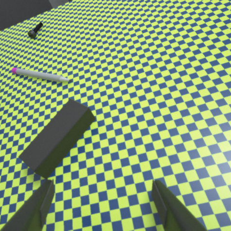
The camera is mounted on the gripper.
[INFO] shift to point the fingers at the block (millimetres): 44 to the left, 21 up
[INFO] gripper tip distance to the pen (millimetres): 201
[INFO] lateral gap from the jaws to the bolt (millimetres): 127 to the left
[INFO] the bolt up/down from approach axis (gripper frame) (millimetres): 147 up
